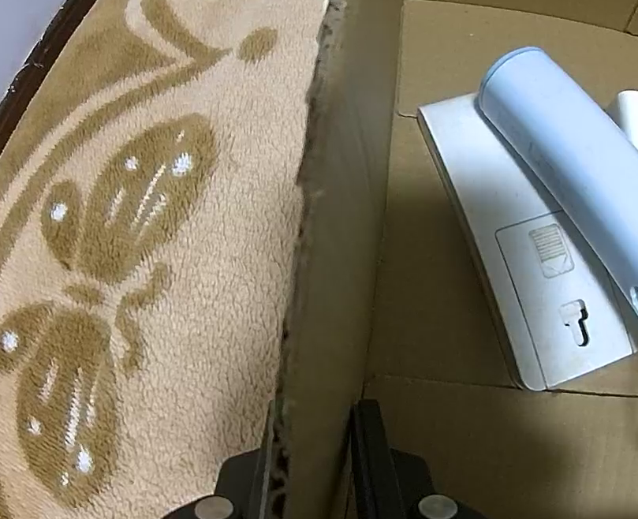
Comparing point <219, 296> and point <520, 266>, the smaller distance from the camera belongs to point <520, 266>.
Comparing point <475, 489> and point <32, 356>, the smaller distance from the camera belongs to point <475, 489>.
Comparing point <154, 143> and point <574, 488>, the smaller distance from the camera belongs to point <574, 488>.
